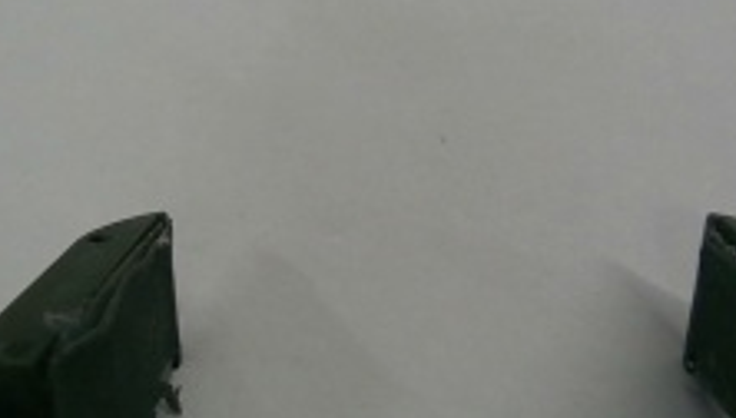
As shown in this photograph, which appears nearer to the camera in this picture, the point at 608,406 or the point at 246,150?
the point at 608,406

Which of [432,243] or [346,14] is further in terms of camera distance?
[346,14]

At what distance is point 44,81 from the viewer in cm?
12.9

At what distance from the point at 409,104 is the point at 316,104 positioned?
0.053ft

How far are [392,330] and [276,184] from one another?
0.03 meters

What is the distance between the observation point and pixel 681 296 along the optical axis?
10.9 cm

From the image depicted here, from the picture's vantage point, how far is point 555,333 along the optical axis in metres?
0.11

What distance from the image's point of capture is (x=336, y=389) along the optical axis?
10.2 centimetres

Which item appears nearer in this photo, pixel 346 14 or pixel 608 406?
pixel 608 406

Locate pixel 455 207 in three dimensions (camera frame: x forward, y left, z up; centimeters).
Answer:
(11.7, -1.4, 0.0)

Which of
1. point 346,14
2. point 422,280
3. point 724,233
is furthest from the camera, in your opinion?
point 346,14

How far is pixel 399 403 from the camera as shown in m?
0.10

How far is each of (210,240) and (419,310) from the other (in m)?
0.03

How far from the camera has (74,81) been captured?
0.13 m

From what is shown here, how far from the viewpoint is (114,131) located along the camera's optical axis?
0.12 m

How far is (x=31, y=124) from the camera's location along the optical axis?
0.12 metres

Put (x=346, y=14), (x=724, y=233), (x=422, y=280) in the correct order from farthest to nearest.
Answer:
(x=346, y=14) > (x=422, y=280) > (x=724, y=233)

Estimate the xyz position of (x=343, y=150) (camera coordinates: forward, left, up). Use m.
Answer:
(0.122, 0.004, 0.010)

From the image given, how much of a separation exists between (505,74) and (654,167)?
0.100ft

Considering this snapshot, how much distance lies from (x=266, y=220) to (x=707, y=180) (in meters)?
0.07

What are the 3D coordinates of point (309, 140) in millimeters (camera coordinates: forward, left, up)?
(123, 10, 11)

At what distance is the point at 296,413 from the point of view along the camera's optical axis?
0.329 feet

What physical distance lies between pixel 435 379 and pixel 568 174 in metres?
0.04
